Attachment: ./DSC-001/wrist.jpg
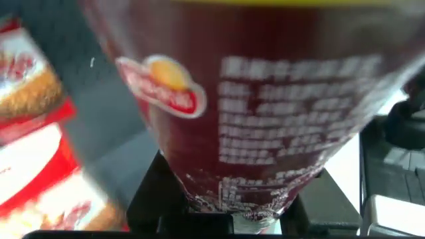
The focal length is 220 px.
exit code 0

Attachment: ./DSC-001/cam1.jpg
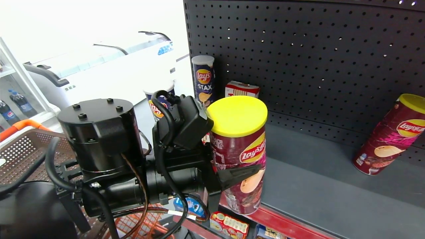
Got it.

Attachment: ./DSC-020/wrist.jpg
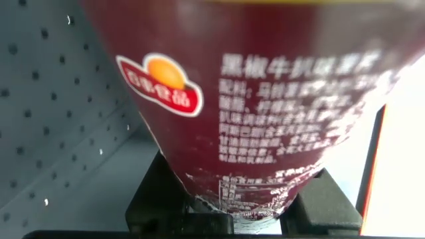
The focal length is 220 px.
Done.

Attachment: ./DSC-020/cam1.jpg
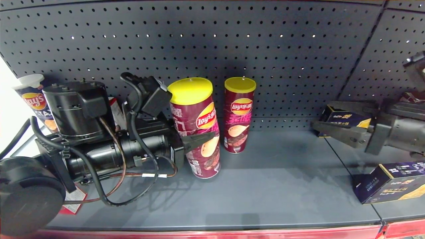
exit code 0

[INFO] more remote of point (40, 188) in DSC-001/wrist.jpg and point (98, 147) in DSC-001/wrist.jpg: point (98, 147) in DSC-001/wrist.jpg
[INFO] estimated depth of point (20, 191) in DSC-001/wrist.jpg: 235 mm
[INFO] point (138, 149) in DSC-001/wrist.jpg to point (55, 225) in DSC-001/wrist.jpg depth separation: 75 mm
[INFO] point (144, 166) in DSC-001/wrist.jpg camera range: 279 mm
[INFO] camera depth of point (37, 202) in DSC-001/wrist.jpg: 238 mm
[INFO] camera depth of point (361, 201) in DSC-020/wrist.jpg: 226 mm
